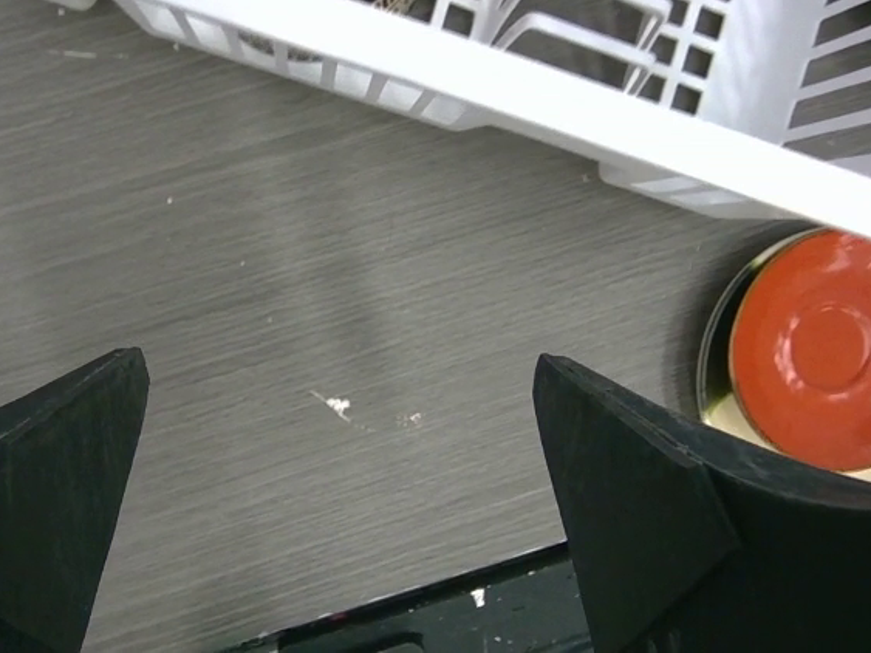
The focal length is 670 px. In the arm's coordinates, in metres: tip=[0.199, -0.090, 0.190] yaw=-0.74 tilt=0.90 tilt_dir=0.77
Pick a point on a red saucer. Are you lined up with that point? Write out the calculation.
Red saucer: pixel (843, 347)
Going straight down, the gripper lands at: (314, 333)
Gap right in the picture: about 0.262 m
Gap up in the picture: about -0.008 m
Picture right, in the arm's axes = (cos(yaw), sin(yaw)) = (cos(-0.74), sin(-0.74)) = (0.738, -0.674)
Picture up, in the arm's axes = (-sin(yaw), cos(yaw)) = (0.674, 0.738)
Move = gap right * picture right + gap up * picture up = 0.262 * (0.738, -0.674) + (-0.008) * (0.674, 0.738) = (0.188, -0.182) m
New position = tip + move = (0.199, -0.090) + (0.188, -0.182) = (0.387, -0.272) m
Distance to move = sqrt(0.188^2 + (-0.182)^2) = 0.262 m
Lined up (within 0.02 m)? 0.262 >= 0.02, so no
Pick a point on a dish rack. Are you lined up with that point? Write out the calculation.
Dish rack: pixel (748, 48)
Going straight down, the gripper lands at: (314, 333)
Gap right in the picture: about 0.214 m
Gap up in the picture: about 0.140 m
Picture right, in the arm's axes = (cos(yaw), sin(yaw)) = (cos(-0.74), sin(-0.74)) = (0.738, -0.674)
Picture up, in the arm's axes = (-sin(yaw), cos(yaw)) = (0.674, 0.738)
Move = gap right * picture right + gap up * picture up = 0.214 * (0.738, -0.674) + 0.140 * (0.674, 0.738) = (0.252, -0.041) m
New position = tip + move = (0.199, -0.090) + (0.252, -0.041) = (0.451, -0.131) m
Distance to move = sqrt(0.252^2 + (-0.041)^2) = 0.255 m
Lined up (within 0.02 m)? 0.255 >= 0.02, so no
